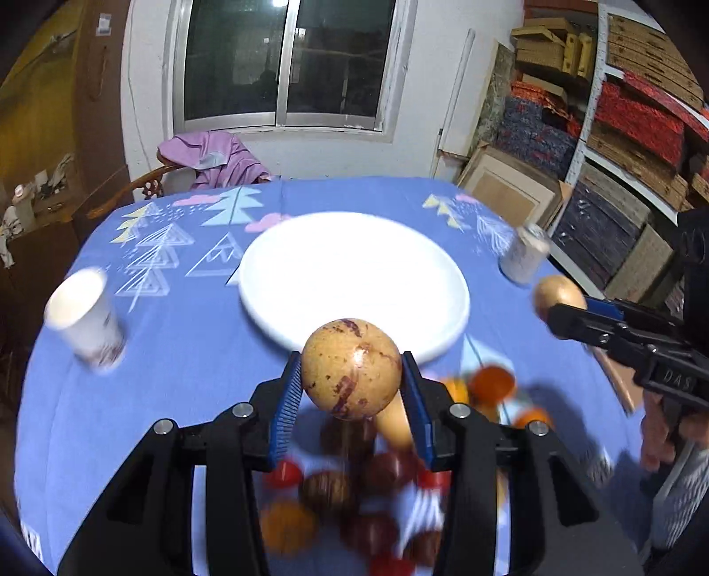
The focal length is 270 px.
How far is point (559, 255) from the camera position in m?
1.022

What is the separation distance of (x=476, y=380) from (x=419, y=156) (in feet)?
4.835

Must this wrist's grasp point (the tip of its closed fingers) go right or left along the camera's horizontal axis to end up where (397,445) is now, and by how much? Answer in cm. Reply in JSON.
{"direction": "right", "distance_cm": 3.4}

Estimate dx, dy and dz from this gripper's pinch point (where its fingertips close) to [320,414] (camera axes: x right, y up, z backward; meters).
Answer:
(-0.024, -0.064, -0.074)

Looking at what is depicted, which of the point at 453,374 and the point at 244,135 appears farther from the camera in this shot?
the point at 244,135

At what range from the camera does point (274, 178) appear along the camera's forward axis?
78.4 cm

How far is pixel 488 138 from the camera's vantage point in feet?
4.371

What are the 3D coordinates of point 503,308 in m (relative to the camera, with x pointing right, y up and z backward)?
(0.213, -0.022, -0.336)

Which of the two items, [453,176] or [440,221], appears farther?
[453,176]

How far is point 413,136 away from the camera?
1292mm

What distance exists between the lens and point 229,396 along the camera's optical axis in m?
0.202

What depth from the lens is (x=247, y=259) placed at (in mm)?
281

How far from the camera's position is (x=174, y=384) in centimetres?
19.8

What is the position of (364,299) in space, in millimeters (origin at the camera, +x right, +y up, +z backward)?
(16, -8, -305)

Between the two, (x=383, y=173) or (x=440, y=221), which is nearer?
(x=440, y=221)

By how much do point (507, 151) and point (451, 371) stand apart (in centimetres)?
155.3

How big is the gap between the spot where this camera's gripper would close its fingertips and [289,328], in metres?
0.115

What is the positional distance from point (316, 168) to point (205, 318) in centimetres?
122.3

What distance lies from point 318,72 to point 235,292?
132.8 cm

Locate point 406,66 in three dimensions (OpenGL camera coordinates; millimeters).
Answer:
(281, 1144, -1006)

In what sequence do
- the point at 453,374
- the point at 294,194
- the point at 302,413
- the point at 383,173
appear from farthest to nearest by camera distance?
the point at 383,173
the point at 294,194
the point at 453,374
the point at 302,413

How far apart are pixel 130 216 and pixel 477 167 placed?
1597mm

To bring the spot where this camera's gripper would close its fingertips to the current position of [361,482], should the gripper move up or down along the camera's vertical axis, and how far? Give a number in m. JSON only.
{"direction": "down", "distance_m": 0.093}

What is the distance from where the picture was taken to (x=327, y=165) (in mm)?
1291

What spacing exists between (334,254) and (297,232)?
5.8 cm

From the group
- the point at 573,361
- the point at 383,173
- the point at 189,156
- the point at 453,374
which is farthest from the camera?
the point at 383,173

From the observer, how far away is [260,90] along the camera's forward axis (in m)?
1.024
